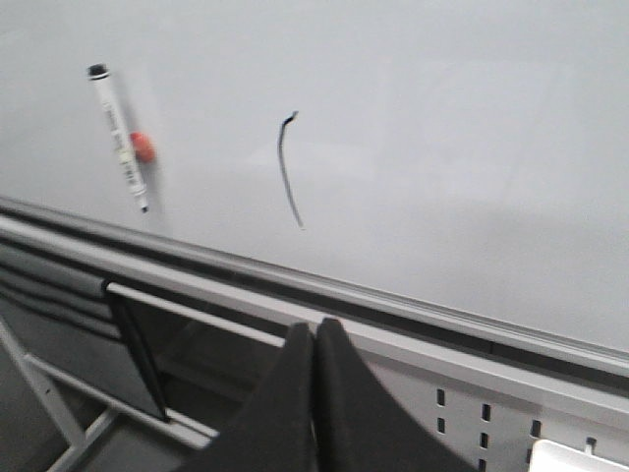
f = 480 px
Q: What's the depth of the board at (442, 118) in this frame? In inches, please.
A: 11.1 inches
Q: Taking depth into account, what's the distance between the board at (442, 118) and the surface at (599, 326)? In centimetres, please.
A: 16.5 centimetres
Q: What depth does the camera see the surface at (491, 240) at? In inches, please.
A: 12.2 inches
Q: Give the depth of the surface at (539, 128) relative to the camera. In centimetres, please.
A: 25.8 centimetres
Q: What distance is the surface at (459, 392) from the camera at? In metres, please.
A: 0.415 metres
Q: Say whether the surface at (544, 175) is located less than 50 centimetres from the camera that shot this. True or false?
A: True
